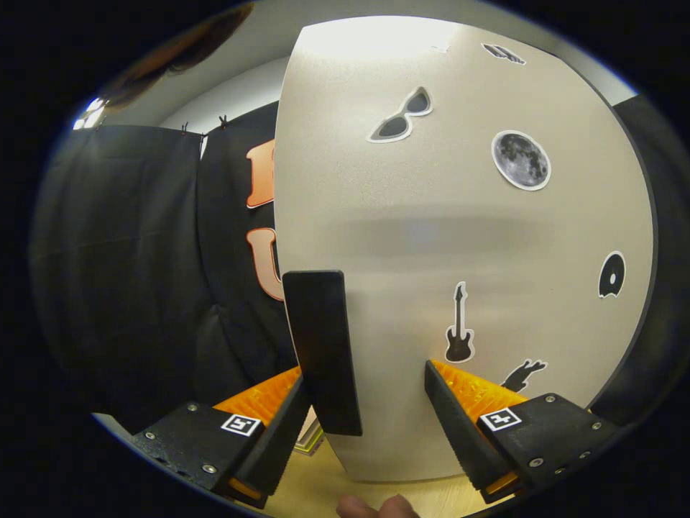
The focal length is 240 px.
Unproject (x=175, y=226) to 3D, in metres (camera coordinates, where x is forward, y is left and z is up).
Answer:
(0.777, 0.705, 0.161)

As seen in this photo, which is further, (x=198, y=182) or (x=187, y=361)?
(x=198, y=182)

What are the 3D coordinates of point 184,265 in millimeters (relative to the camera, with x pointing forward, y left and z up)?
(795, 655, -23)

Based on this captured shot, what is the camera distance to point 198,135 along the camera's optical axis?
0.848 metres

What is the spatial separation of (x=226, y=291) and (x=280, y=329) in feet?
0.947

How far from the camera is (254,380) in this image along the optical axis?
2.880 ft

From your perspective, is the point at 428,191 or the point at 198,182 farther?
the point at 198,182

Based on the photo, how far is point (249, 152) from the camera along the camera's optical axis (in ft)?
2.629

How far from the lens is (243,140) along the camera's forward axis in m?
0.813

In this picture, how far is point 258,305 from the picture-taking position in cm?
84.3

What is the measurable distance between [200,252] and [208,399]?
73.7 centimetres

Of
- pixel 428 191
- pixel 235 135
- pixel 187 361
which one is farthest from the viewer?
pixel 235 135

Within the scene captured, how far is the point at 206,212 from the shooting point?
856mm

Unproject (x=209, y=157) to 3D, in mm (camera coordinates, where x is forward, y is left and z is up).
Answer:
(860, 637, 540)

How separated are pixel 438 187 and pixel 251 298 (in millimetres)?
868

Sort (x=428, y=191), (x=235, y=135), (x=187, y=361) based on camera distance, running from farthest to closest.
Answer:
(x=235, y=135), (x=187, y=361), (x=428, y=191)

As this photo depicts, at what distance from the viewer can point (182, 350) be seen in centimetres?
70.7

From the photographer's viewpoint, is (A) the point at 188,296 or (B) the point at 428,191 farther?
(A) the point at 188,296

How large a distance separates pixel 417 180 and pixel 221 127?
120.5 cm

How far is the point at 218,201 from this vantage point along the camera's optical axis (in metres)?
0.846

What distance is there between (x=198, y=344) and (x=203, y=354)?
51mm

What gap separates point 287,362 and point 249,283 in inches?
15.36

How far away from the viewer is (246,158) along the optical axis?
80.6cm
